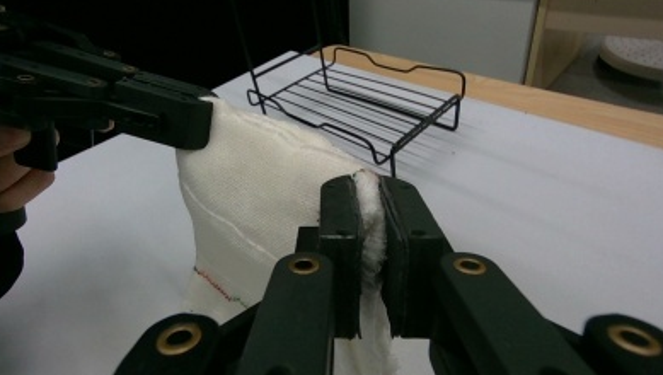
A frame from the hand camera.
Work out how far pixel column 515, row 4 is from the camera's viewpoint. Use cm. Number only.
124.6
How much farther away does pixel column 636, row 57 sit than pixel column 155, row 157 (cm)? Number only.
96.3
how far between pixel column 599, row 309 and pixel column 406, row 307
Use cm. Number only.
22.0
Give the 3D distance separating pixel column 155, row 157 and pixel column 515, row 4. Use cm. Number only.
130.5
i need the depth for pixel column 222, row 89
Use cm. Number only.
56.3
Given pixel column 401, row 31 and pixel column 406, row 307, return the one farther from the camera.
pixel column 401, row 31
